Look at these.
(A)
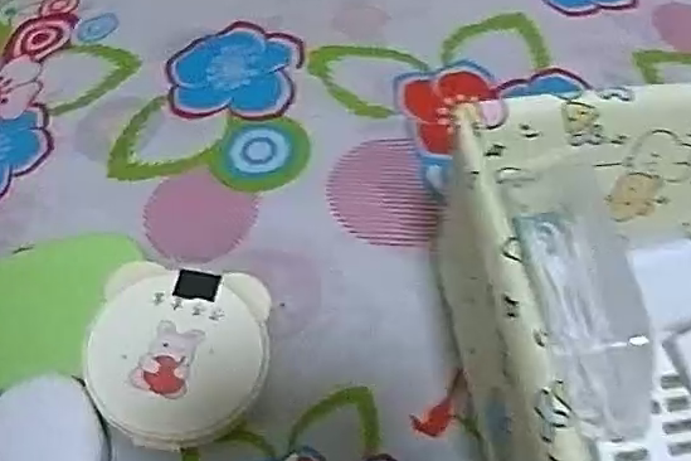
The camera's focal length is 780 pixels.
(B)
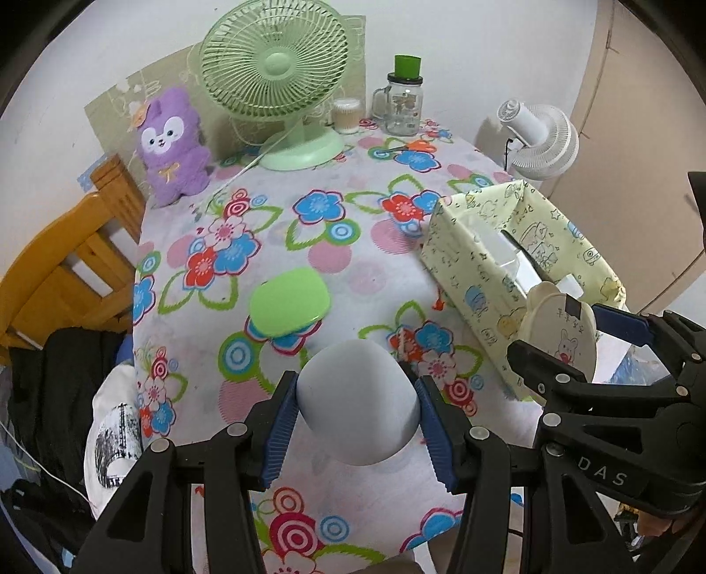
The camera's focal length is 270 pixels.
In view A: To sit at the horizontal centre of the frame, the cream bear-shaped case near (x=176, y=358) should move right.
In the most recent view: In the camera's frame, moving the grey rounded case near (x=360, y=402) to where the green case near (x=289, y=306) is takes 7.5 centimetres to the left, 3.9 centimetres up and 19.2 centimetres forward.
